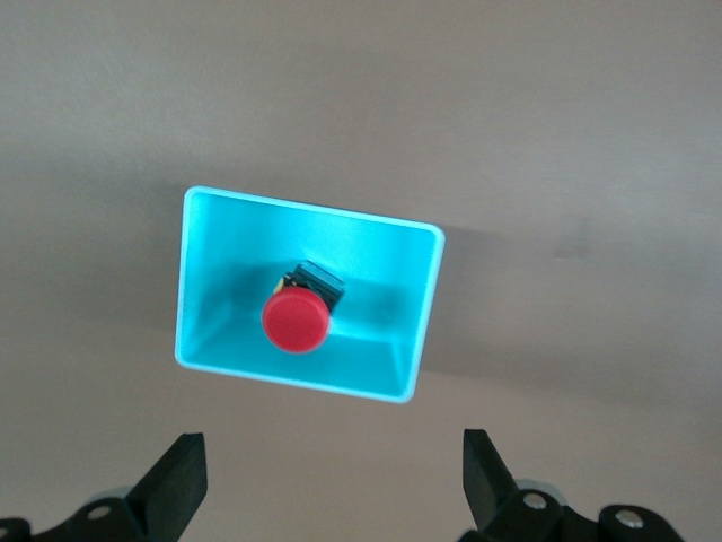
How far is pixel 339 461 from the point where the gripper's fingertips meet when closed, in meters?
0.21

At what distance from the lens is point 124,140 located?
0.992ft

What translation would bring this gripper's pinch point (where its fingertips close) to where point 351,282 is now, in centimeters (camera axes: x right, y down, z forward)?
(0.1, -5.7, 15.6)

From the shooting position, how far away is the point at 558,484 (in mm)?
353

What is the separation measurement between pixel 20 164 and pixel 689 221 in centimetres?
47.3

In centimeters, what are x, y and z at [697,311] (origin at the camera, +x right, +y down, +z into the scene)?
(24.3, 2.6, 31.6)

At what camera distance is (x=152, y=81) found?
0.960 feet

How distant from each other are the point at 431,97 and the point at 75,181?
257 millimetres

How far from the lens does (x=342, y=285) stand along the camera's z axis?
0.32 meters

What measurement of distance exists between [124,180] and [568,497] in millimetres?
422

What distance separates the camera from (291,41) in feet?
0.93

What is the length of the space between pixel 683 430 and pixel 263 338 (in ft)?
1.08

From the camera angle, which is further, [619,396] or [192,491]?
[619,396]

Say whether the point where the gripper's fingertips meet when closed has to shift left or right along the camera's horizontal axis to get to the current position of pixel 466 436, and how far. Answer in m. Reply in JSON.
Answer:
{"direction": "right", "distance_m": 0.044}

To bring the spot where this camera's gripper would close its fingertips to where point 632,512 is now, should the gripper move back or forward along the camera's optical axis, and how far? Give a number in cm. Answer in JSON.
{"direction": "back", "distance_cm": 6.8}

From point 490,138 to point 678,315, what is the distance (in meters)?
0.19

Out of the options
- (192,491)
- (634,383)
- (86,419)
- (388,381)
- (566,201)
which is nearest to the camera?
(192,491)

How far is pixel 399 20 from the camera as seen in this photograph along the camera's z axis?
0.916 feet

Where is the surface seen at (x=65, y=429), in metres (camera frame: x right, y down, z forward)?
(-0.246, 0.127, 0.357)

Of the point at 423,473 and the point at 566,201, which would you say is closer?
the point at 566,201

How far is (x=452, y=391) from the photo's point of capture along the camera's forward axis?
337mm

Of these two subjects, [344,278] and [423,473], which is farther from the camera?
[423,473]

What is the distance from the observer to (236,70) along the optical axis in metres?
0.29

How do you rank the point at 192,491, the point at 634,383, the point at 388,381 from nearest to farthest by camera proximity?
the point at 192,491
the point at 388,381
the point at 634,383

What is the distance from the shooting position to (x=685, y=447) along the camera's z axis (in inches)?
13.44

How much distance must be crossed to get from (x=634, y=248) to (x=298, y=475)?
312 mm

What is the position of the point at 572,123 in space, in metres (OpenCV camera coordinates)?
(0.139, -0.102, 0.290)
